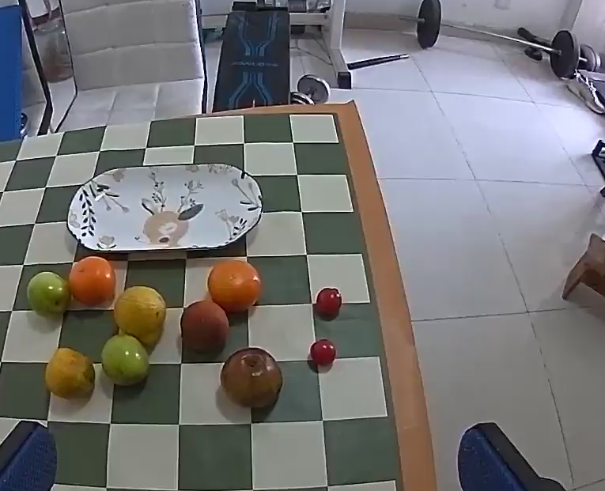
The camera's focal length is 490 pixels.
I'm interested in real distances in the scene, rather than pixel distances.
how far between pixel x=448, y=4 and pixel x=478, y=396 Answer: 2.14 meters
Estimate depth: pixel x=478, y=396. Answer: 1.28 meters
What depth does the camera see pixel x=440, y=230 at? Answer: 1.64 meters
What distance is there between pixel x=15, y=115 and pixel x=574, y=43? Answer: 2.67 meters
Compute the depth of pixel x=417, y=304 in camera coordinates. Answer: 1.45 meters
Tell me how far into the scene pixel x=519, y=417 sits, measured from the camera. Answer: 1.25 meters
